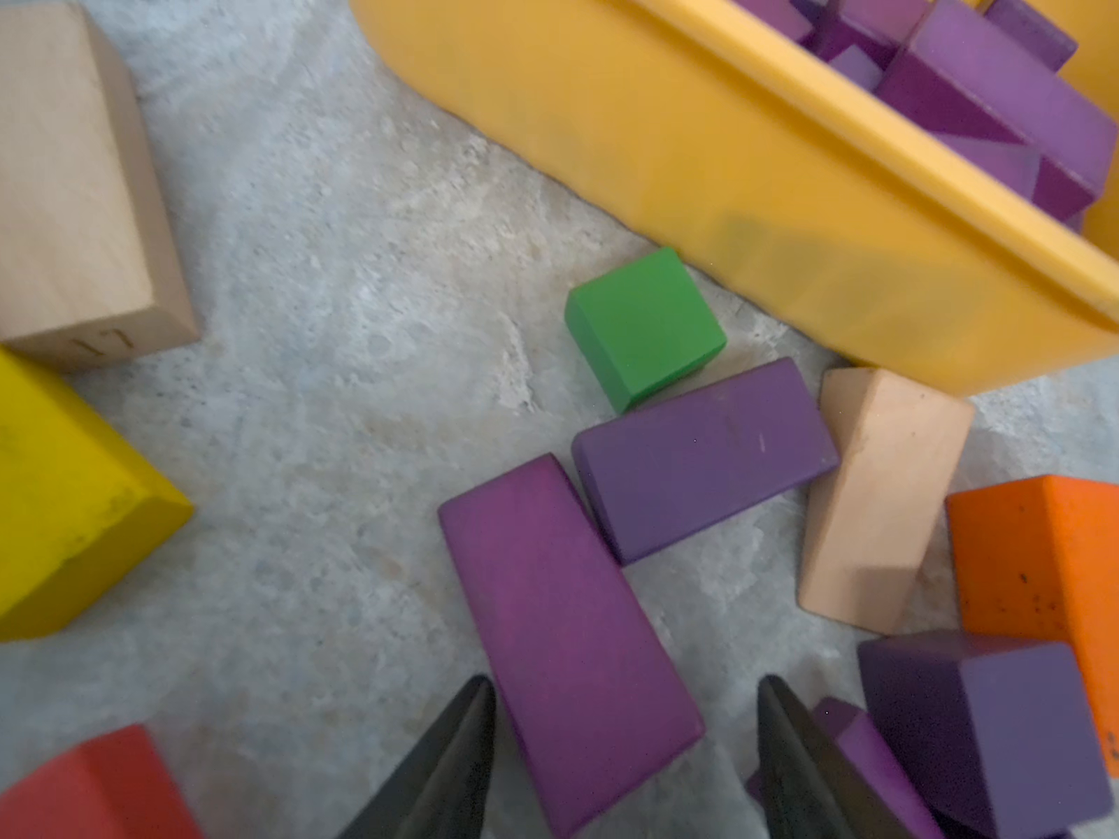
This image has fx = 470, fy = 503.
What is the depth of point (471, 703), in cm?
8.4
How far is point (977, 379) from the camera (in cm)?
11.4
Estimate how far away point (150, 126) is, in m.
0.12
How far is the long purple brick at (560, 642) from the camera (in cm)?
8.7
